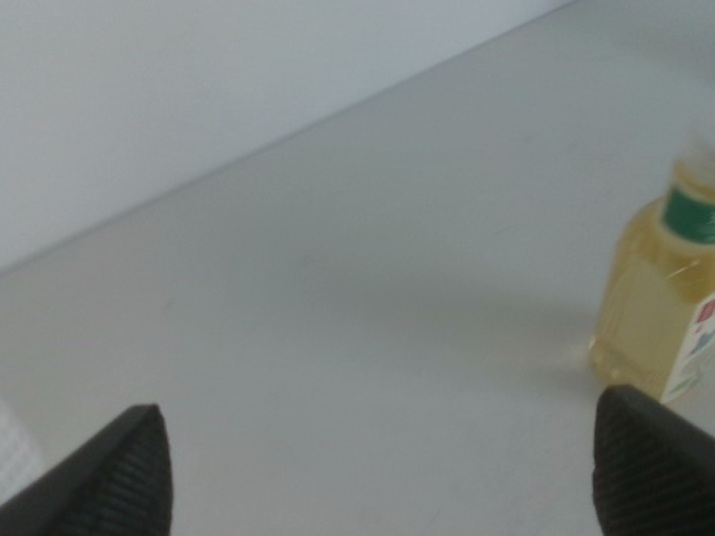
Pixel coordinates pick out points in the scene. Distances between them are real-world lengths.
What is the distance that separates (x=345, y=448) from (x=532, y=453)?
0.394 ft

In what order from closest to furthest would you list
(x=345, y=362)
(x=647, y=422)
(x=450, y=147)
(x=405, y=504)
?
(x=647, y=422) → (x=405, y=504) → (x=345, y=362) → (x=450, y=147)

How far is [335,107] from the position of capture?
665 mm

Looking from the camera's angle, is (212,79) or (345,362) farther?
(212,79)

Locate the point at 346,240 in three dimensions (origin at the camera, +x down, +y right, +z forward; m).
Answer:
(-0.023, -0.009, 0.583)

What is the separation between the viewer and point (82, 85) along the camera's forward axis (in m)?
0.53

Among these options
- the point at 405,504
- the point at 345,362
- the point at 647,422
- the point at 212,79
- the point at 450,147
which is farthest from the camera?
the point at 450,147

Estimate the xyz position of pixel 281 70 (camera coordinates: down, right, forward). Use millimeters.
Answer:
(-172, -66, 609)

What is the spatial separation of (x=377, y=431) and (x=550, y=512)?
0.12 m

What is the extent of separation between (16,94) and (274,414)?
29.8cm

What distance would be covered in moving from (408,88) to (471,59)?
0.07m

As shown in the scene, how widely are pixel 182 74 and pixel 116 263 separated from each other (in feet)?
0.56

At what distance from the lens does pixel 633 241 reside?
15.04 inches

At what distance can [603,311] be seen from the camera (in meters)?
0.44

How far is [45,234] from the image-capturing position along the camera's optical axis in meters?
0.61

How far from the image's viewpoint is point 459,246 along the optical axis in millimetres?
559

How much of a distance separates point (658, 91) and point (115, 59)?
47.1 cm

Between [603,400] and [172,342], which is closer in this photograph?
[603,400]

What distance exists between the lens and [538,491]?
42.5cm

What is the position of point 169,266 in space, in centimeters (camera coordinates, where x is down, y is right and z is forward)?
(-0.1, -16.0, 59.6)

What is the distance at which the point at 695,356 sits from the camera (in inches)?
16.27

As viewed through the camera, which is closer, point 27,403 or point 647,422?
point 647,422

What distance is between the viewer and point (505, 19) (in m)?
0.69
